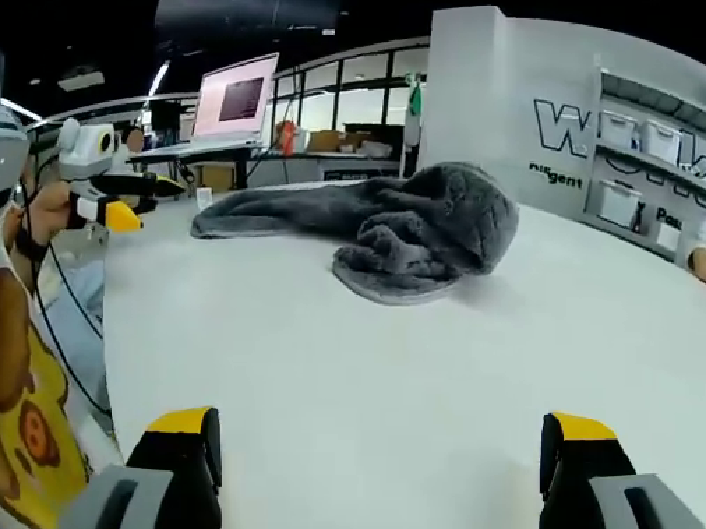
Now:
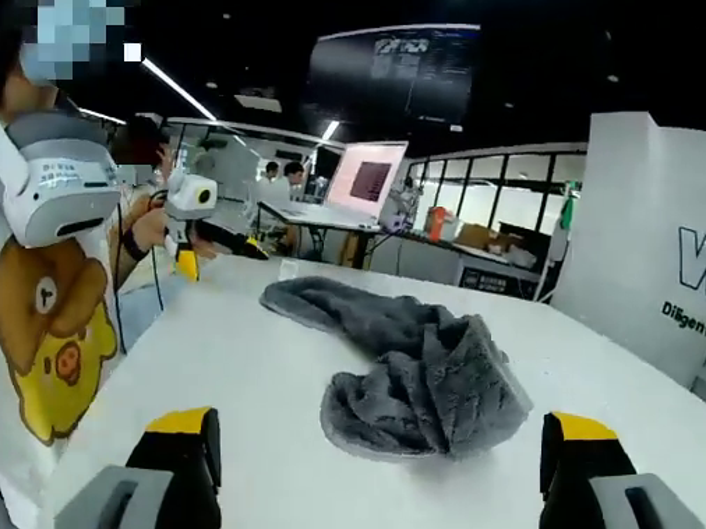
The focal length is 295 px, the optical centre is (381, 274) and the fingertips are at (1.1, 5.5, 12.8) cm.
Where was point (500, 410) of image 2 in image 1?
[509, 216]
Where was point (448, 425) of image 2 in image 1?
[475, 242]
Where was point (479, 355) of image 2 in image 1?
[475, 180]
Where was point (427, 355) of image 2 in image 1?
[414, 204]
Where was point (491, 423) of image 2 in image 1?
[506, 227]
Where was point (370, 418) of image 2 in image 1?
[401, 267]
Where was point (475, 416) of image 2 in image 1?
[493, 225]
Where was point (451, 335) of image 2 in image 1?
[425, 183]
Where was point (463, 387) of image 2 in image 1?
[475, 206]
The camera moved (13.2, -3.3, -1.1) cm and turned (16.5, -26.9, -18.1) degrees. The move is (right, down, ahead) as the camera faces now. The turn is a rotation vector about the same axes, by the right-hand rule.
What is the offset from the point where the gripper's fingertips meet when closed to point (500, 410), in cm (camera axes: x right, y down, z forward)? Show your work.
In image 1: (509, 216)
Lens distortion: significant, but it mostly cancels in the depth
Corrected for the turn = (509, 216) rotated by (-16.5, 26.9, 18.1) degrees = (741, 387)
Parallax in x = 741 - 500 = 241 px
Pixels from centre = 741 - 381 = 360 px
Depth = (focal length * move right - pixels from centre * move ahead) / parallax = (295 * 13.2 - 360 * (-1.1)) / 241 = (3894 - (-396)) / 241 = 4290 / 241 = 17.8 cm
Right of the camera ≈ 8.3 cm
Down from the camera ≈ 9.5 cm
Offset = (right, down, depth) - fingertips = (8.3, 9.5, 17.8) - (1.1, 5.5, 12.8) = (7.2, 4.0, 5.0) cm
If I closed now, would that point be between the fingertips? no
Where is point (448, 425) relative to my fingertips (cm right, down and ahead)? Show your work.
In image 1: (475, 242)
Lens distortion: significant, but it mostly cancels in the depth
Corrected for the turn = (475, 242) rotated by (-16.5, 26.9, 18.1) degrees = (669, 403)
Parallax in x = 669 - 448 = 221 px
Pixels from centre = 669 - 381 = 288 px
Depth = (focal length * move right - pixels from centre * move ahead) / parallax = (295 * 13.2 - 288 * (-1.1)) / 221 = (3894 - (-316.8)) / 221 = 4210.8 / 221 = 19.1 cm
Right of the camera ≈ 4.8 cm
Down from the camera ≈ 11.0 cm
Offset = (right, down, depth) - fingertips = (4.8, 11.0, 19.1) - (1.1, 5.5, 12.8) = (3.7, 5.5, 6.3) cm
If I closed now, would that point be between the fingertips? no
